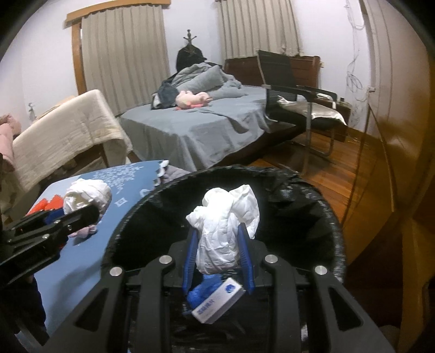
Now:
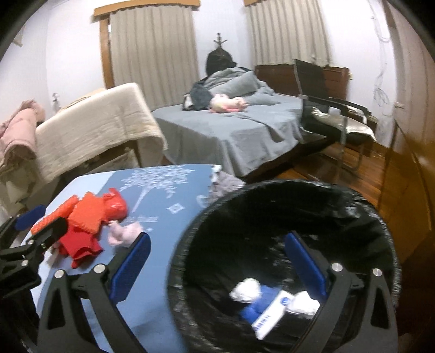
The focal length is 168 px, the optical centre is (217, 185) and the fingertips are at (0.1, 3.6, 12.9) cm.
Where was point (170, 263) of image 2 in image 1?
[105, 246]
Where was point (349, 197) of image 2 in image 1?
[284, 179]
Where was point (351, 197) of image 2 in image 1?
[287, 179]
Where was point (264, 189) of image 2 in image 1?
[195, 178]
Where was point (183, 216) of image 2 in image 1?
[124, 208]
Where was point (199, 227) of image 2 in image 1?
[132, 216]
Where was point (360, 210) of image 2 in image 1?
[296, 192]
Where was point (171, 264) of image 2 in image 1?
[106, 247]
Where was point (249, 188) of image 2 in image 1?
[181, 179]
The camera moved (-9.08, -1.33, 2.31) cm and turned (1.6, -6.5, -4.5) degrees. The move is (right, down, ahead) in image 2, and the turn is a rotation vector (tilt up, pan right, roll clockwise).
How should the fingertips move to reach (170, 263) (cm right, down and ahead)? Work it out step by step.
Same point in image 1: (105, 246)
Lens distortion: too large to triangulate
Depth by eye ≈ 19.3 cm
Right of the camera ≈ -6.1 cm
Down from the camera ≈ 10.1 cm
From the fingertips = (right, down, depth) - fingertips = (-6.1, 10.1, 19.3) - (0.1, 3.6, 12.9) = (-6.2, 6.5, 6.4) cm
Between the fingers? no
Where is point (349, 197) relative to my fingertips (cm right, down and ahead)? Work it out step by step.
Same point in image 1: (284, 179)
Lens distortion: too large to triangulate
Depth by eye ≈ 22.8 cm
Right of the camera ≈ 23.3 cm
Down from the camera ≈ 2.2 cm
From the fingertips = (right, down, depth) - fingertips = (23.3, 2.2, 22.8) - (0.1, 3.6, 12.9) = (23.2, -1.4, 9.9) cm
Between the fingers? no
